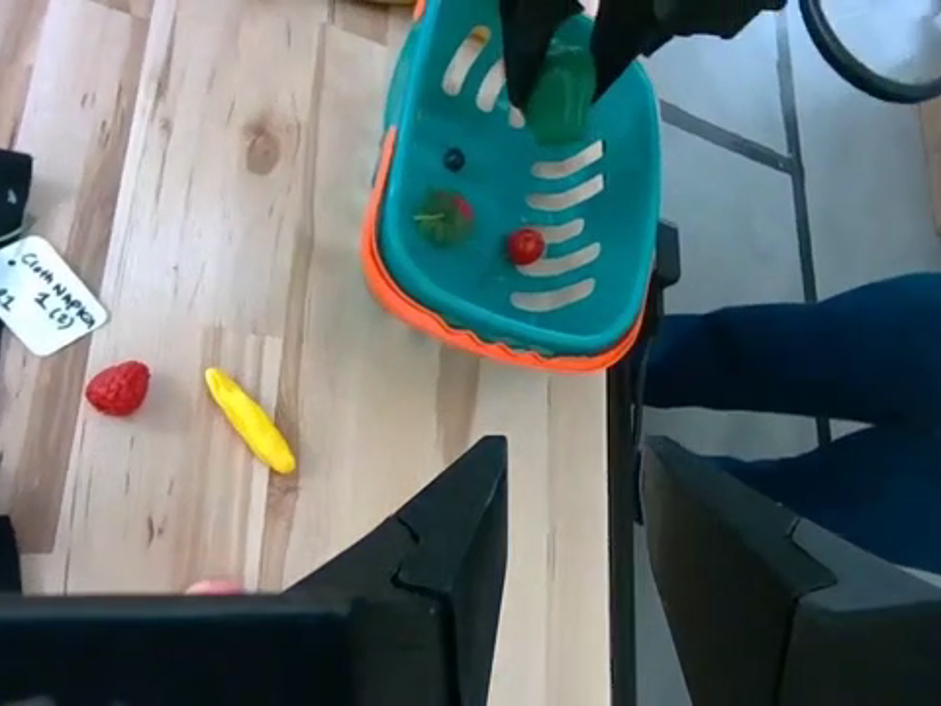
**If the white handwritten tag at (42, 295) were nudged slightly to the left from the camera's view, would the white handwritten tag at (42, 295) and the red ball end up closer together or further apart?**
Further apart.

**If the red ball tows the white handwritten tag at (42, 295) behind it, which way is the pair heading in the image, left or right?**
Right.

**Suppose we store range-from-camera for the white handwritten tag at (42, 295) and the red ball. Which gets the minimum of the two ranges, the red ball or the white handwritten tag at (42, 295)?**
The white handwritten tag.

